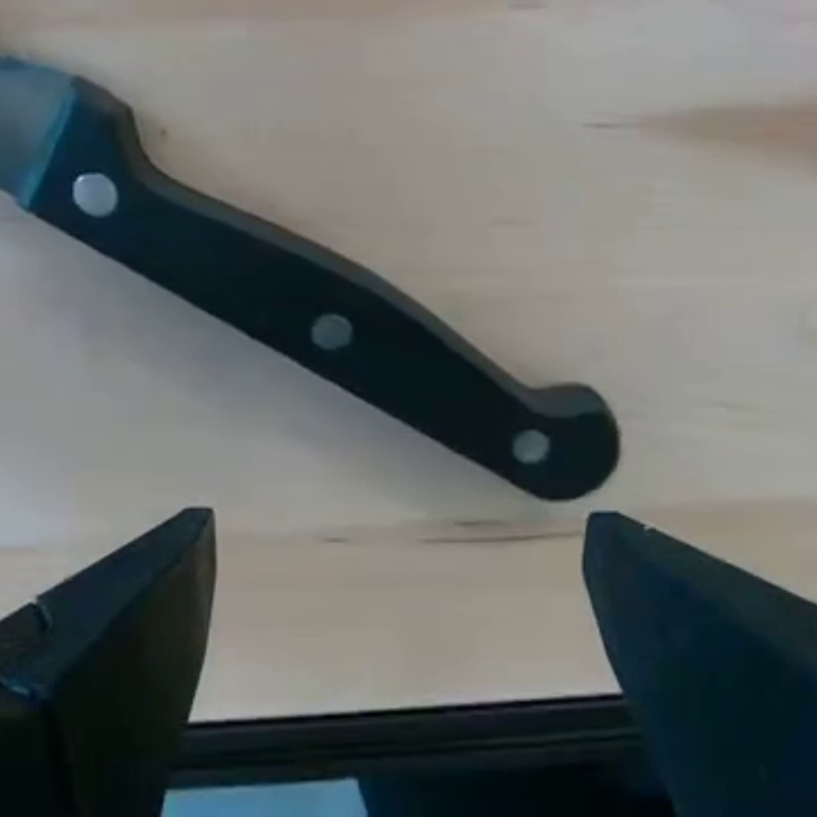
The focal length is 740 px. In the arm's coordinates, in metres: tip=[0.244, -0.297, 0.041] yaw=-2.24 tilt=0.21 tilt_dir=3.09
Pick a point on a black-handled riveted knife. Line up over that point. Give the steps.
Black-handled riveted knife: pixel (12, 116)
Going straight down, the gripper lands at: (365, 433)
Gap right in the picture ≈ -0.050 m
Gap up in the picture ≈ 0.057 m
Picture right, in the arm's axes = (cos(yaw), sin(yaw)) = (cos(-2.24), sin(-2.24)) = (-0.620, -0.784)
Picture up, in the arm's axes = (-sin(yaw), cos(yaw)) = (0.784, -0.620)
Move = gap right × picture right + gap up × picture up = -0.050 × (-0.620, -0.784) + 0.057 × (0.784, -0.620) = (0.076, 0.004) m
Target = tip + move = (0.244, -0.297) + (0.076, 0.004) = (0.320, -0.293) m
Length of the move = √(0.076² + 0.004²) = 0.076 m
Lined up already (within 0.02 m)? 0.076 ≥ 0.02, so no
